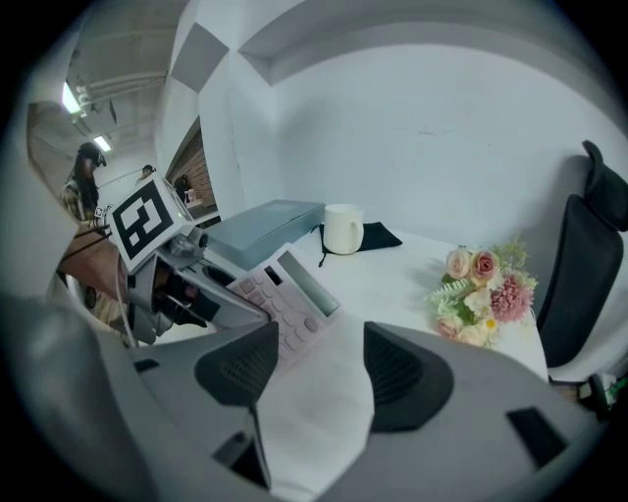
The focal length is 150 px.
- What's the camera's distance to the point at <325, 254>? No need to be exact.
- Approx. 330 millimeters.
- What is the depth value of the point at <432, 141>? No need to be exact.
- Approx. 287 millimeters.
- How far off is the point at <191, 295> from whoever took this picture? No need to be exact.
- Approx. 123 millimeters.
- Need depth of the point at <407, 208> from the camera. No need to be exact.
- Approx. 410 millimeters.
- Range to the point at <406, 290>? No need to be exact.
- Approx. 227 millimeters.
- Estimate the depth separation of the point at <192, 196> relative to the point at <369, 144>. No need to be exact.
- Approx. 979 millimeters.
